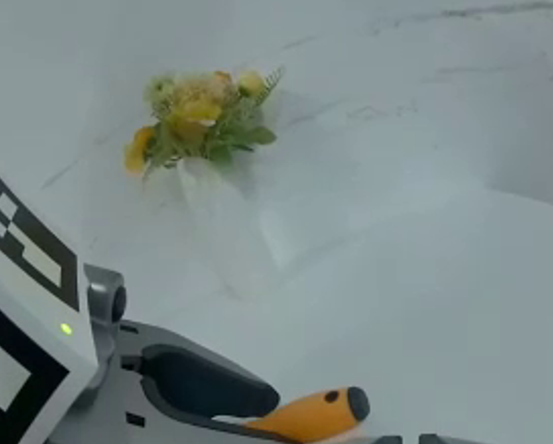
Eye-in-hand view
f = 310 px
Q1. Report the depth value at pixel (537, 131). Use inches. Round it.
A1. Pixel (537, 131) sits about 17 in away.

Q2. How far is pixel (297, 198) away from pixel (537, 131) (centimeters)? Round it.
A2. Roughly 46 cm in a straight line.

